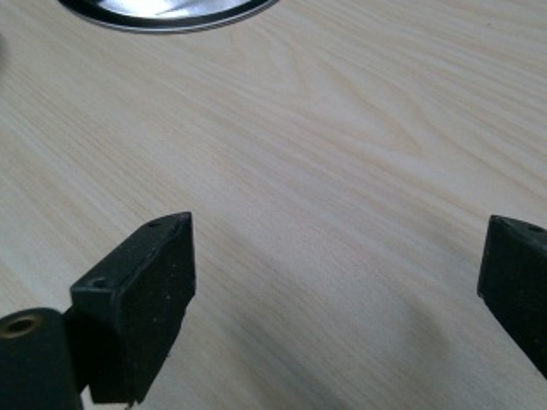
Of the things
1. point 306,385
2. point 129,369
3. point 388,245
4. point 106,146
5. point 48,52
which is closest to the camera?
point 129,369

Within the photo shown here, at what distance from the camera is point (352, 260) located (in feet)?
0.416

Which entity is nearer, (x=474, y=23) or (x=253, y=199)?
(x=253, y=199)

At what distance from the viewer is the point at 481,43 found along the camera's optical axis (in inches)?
7.27

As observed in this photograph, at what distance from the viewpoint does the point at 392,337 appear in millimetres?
113

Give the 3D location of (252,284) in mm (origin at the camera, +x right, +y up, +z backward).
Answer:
(-7, -26, -124)

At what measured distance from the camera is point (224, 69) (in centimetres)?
17.9

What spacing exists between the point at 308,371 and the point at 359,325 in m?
0.021

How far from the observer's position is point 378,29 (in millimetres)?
193

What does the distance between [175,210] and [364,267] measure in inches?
2.81

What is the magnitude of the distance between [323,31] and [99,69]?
112 millimetres

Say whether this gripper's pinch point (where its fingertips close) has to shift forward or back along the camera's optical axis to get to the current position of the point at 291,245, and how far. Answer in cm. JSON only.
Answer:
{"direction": "forward", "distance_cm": 1.9}

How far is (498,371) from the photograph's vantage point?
106mm

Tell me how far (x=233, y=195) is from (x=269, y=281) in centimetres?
3.7

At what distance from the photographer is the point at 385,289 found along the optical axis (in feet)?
0.397

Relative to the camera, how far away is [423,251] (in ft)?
0.417

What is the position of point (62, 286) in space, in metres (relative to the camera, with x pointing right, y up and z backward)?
(-0.069, -0.027, -0.126)

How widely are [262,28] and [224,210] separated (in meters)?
0.111

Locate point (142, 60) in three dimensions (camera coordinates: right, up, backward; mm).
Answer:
(-63, 70, -184)

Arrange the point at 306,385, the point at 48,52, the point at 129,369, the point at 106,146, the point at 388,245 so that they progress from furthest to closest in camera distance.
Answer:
the point at 48,52 → the point at 106,146 → the point at 388,245 → the point at 306,385 → the point at 129,369

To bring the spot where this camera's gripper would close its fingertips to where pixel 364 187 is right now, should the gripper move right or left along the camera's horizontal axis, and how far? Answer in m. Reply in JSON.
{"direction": "right", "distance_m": 0.019}

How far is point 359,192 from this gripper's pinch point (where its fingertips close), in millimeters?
36

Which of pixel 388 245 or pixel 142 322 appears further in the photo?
pixel 388 245

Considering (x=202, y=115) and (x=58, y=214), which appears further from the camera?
(x=202, y=115)

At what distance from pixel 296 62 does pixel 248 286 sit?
0.113 metres

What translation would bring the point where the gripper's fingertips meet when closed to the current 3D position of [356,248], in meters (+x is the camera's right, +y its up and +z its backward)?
(0.012, -0.009, -0.018)

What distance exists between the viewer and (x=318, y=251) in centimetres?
12.9
